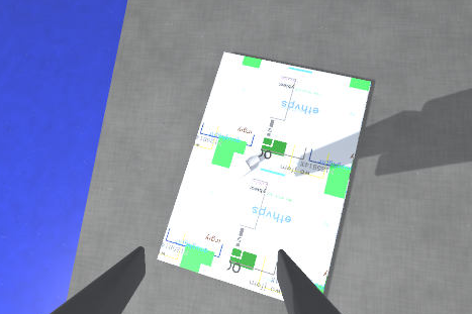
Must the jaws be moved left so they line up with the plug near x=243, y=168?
No
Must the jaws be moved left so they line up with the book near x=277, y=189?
No
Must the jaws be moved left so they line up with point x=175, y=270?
Yes
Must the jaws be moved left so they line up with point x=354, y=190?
No
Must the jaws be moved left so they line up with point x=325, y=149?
No
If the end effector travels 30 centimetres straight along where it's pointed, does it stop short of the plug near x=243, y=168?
No
